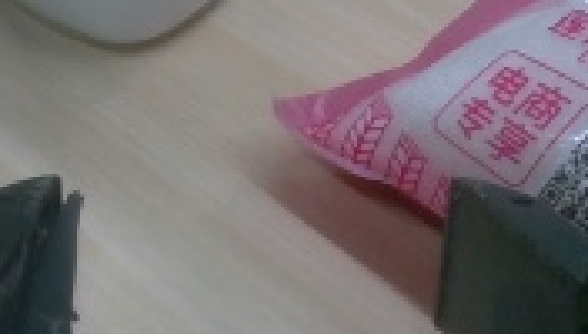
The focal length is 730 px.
### distance from camera to point 329,65? In millimetres, please.
223 mm

### In the actual world, point 512,105 is how far from point 165,325? In millimetres, please.
89 mm

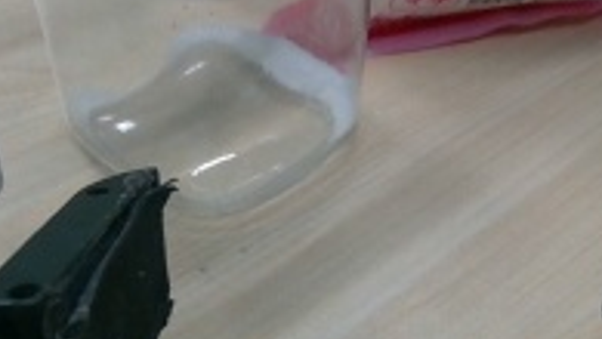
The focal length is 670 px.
### distance from camera to point 288,29? In millimetres, please.
148 mm

### In the actual world, point 368,238 is how far from point 566,183? In millimetres, please.
63 mm

